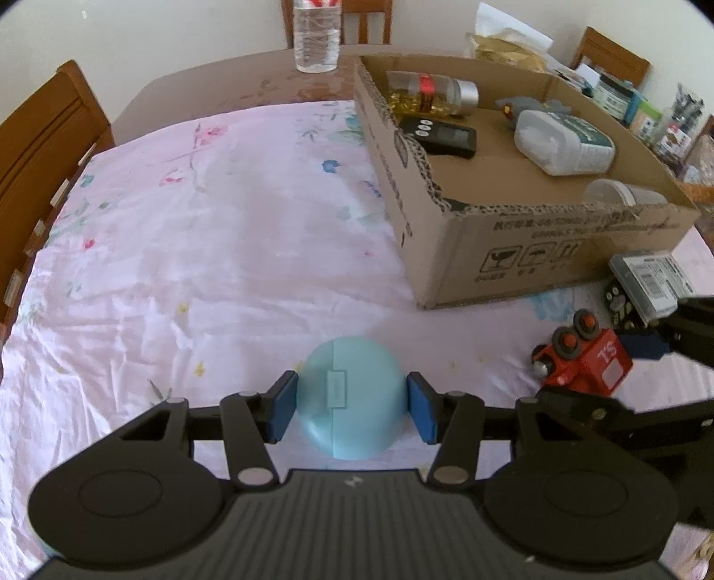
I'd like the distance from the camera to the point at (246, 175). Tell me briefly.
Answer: It's roughly 24.8 cm from the lens.
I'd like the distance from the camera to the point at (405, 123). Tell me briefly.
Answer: It's roughly 25.7 cm from the lens.
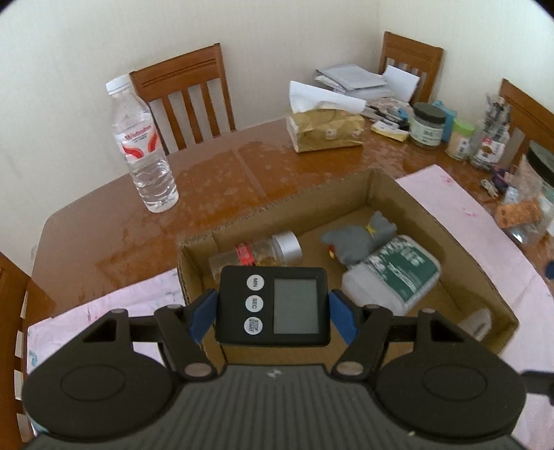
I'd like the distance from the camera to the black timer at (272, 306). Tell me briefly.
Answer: It's roughly 14.2 cm from the lens.
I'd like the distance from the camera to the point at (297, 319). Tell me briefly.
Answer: It's roughly 13.8 cm from the lens.
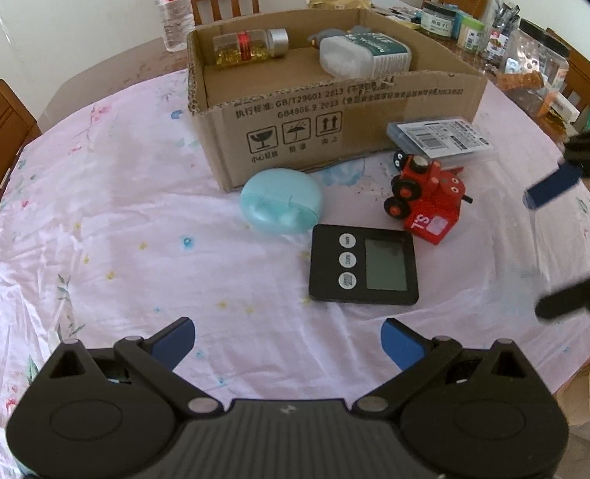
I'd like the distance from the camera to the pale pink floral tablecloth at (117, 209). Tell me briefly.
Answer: It's roughly 21.0 cm from the lens.
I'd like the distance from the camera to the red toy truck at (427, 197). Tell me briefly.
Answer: It's roughly 16.4 cm from the lens.
